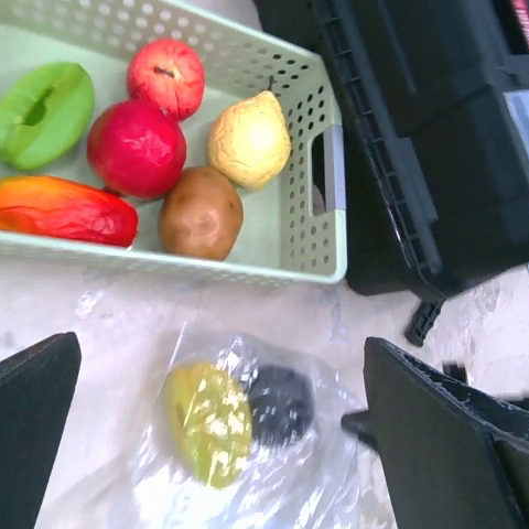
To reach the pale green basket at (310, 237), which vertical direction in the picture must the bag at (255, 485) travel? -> up
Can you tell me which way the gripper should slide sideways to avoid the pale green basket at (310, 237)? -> left
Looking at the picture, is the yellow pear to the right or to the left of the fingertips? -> right
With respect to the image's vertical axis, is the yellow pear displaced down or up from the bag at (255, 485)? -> up
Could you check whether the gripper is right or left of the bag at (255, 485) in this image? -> left
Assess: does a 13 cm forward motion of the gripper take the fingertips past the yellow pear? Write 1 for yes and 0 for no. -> 0
